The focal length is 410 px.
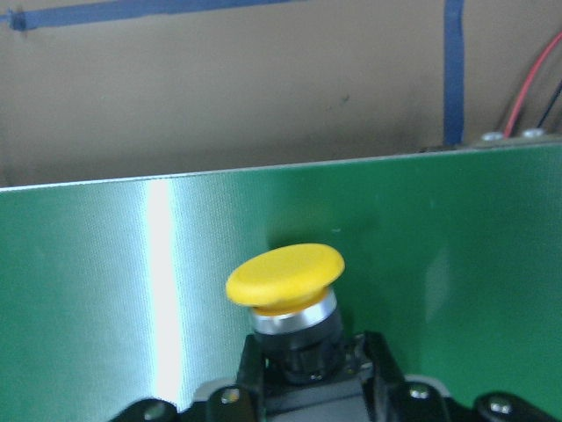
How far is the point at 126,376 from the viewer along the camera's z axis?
0.571ft

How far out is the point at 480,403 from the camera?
4.02 inches

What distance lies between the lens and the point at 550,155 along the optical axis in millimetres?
144

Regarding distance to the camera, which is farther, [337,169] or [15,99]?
[15,99]

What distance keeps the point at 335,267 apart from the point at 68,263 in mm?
112

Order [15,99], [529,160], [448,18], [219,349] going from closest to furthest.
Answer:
[529,160], [219,349], [448,18], [15,99]

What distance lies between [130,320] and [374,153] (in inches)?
5.73

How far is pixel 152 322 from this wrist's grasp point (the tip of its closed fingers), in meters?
0.068

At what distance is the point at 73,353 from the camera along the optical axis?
0.176 metres

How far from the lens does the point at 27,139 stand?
24.1 centimetres

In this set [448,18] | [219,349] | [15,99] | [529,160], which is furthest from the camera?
[15,99]

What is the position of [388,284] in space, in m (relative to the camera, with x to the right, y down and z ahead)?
(0.041, 0.028, 0.157)

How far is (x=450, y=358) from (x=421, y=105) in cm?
12.6

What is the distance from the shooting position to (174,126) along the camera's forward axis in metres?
0.231

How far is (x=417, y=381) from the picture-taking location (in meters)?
0.114

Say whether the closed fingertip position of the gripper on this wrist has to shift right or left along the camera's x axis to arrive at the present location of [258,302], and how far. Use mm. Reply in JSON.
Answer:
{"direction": "left", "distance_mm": 20}

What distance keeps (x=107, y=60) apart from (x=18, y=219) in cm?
10.7

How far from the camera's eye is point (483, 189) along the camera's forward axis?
14.8 cm

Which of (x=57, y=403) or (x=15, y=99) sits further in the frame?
(x=15, y=99)

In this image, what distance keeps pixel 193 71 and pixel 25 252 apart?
0.124m

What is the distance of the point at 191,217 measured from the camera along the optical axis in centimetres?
16.2

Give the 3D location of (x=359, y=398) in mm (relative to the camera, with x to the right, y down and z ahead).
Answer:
(21, 50, 109)

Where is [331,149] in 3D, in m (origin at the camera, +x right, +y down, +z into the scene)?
(0.027, -0.033, 0.223)

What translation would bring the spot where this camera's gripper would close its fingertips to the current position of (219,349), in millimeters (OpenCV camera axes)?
(-38, -1, 8)

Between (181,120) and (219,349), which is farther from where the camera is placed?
(181,120)

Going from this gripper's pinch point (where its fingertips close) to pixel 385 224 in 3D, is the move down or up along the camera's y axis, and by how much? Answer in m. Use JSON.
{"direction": "up", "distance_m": 0.053}
